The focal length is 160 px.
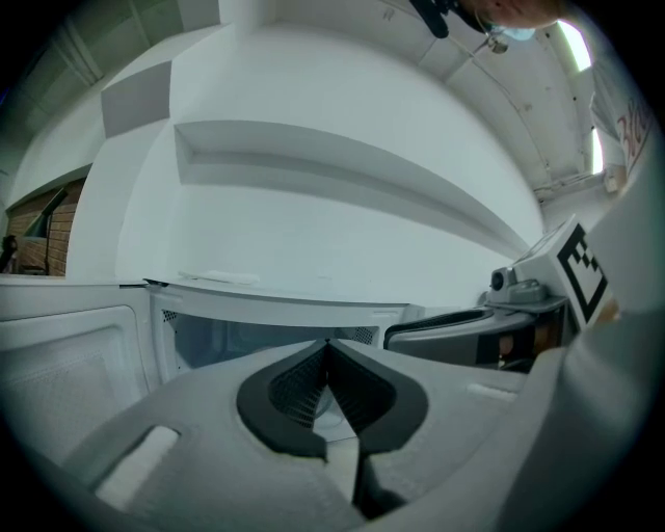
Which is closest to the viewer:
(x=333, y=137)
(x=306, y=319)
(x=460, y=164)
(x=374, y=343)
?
(x=306, y=319)

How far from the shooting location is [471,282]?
0.77 m

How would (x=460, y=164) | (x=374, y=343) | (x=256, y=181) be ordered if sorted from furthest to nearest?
(x=460, y=164), (x=256, y=181), (x=374, y=343)

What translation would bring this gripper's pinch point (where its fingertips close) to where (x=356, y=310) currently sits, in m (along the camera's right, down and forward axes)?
(0.026, 0.008, 0.084)

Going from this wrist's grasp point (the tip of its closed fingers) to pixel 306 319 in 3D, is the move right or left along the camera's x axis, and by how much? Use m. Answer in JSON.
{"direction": "left", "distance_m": 0.037}

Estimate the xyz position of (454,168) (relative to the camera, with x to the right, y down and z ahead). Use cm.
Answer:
(59.6, -45.2, 56.9)

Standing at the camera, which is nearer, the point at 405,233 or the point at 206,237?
the point at 206,237

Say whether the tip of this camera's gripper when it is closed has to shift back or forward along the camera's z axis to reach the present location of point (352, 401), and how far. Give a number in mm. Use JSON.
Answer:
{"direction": "back", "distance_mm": 35}

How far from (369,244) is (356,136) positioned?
0.39 m

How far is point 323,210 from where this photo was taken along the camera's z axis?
557 mm

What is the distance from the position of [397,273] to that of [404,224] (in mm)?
222

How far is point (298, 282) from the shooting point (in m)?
0.52

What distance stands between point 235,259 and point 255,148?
0.42 m

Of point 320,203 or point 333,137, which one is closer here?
point 333,137

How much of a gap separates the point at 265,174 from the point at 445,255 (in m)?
0.91

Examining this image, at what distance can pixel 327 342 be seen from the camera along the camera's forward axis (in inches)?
3.96

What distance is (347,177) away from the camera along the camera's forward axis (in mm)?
591

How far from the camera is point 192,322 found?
23.3 centimetres

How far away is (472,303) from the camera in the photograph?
30.09 inches

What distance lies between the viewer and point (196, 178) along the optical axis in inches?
17.36

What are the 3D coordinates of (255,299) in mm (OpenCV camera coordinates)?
(-84, 42, 162)

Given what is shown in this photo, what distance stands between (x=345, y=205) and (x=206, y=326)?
58.3 cm

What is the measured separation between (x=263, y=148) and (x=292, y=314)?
61.1cm

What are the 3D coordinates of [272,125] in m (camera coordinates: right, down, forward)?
(-0.178, -0.425, 0.374)

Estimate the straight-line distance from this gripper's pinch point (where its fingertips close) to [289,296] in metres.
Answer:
0.09

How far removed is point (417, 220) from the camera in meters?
0.67

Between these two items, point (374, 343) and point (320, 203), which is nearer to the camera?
point (374, 343)
